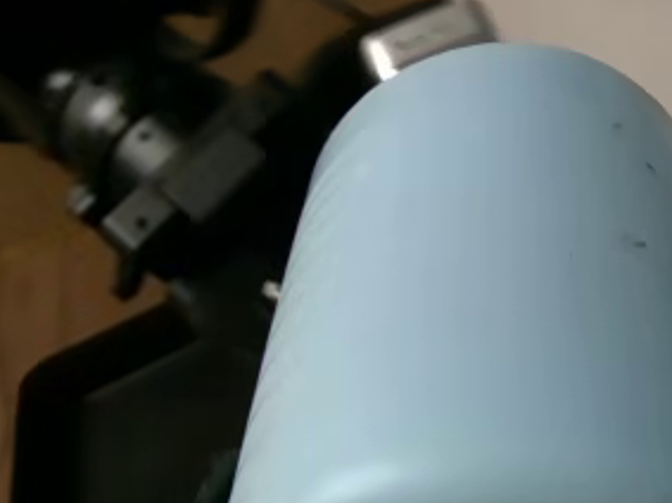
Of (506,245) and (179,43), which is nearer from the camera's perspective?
(506,245)

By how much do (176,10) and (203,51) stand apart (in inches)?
0.59

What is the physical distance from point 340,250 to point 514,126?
0.03 metres

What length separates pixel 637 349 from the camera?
0.08 m

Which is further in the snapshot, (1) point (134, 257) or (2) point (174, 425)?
(2) point (174, 425)

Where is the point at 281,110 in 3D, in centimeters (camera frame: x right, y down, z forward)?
(-1.4, -3.8, 21.4)

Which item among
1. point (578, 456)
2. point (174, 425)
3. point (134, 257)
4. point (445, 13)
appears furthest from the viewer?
point (174, 425)

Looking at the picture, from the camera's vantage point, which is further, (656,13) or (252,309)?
(656,13)

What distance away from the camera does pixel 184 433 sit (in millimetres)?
567

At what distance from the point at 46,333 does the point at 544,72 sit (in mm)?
714

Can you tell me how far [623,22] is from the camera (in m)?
0.64

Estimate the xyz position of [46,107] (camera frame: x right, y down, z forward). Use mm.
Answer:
(-87, -45, 257)

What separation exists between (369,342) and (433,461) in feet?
0.06

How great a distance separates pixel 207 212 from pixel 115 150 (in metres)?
0.05

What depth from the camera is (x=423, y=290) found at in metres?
0.09

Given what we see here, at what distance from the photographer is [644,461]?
0.233ft

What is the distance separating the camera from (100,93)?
9.78 inches

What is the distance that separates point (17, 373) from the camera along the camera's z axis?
0.71 meters

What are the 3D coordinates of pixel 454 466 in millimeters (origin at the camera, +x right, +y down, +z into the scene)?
(11, 20, 72)

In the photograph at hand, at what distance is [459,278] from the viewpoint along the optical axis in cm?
8.7

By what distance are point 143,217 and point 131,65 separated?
66 mm

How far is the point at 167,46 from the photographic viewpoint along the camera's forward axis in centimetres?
26.0

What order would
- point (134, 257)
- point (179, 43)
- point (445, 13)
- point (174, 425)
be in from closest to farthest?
point (134, 257)
point (445, 13)
point (179, 43)
point (174, 425)
